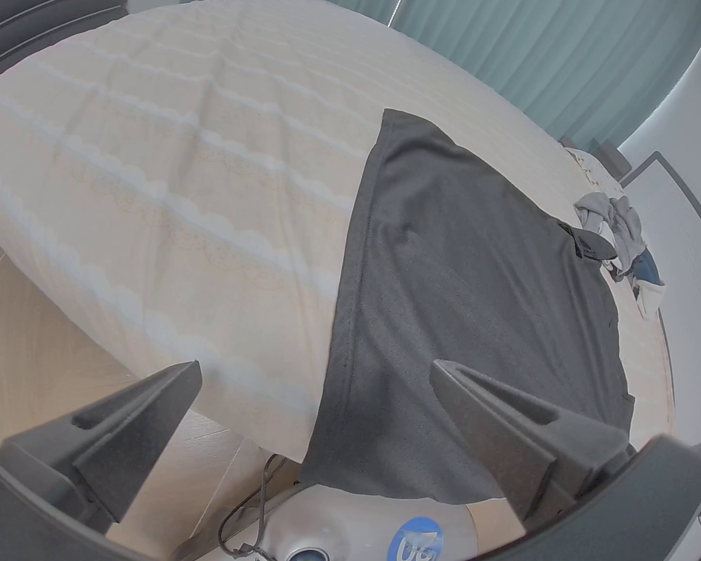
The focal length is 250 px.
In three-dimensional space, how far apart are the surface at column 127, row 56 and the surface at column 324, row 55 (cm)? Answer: 32.6 centimeters
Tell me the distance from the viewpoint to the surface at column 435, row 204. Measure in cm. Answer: 24.2 centimeters
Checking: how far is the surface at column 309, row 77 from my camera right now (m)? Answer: 0.277 meters
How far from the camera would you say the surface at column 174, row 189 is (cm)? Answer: 14.2 centimeters
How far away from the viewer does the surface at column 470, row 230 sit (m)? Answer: 0.250 meters
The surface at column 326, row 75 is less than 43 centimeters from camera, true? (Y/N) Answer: Y
